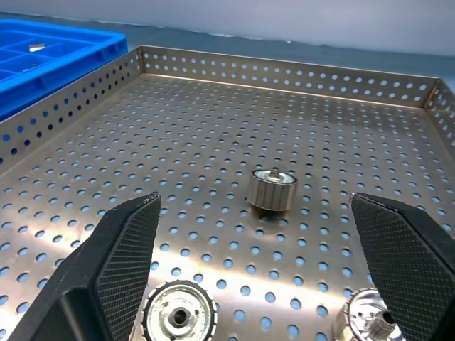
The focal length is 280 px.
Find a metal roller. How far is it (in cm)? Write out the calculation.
Position in the image: (272, 187)
Edge pixels: (249, 184), (294, 195)
Span in pixels = √((294 - 249)² + (195 - 184)²) = 46 px
Actual span ≈ 3.4 cm
Depth = focal length · actual span / span in pixels = 280 · 3.4 / 46 = 20.7 cm
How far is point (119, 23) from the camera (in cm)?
66.1
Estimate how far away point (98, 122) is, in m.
0.34
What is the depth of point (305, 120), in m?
0.35
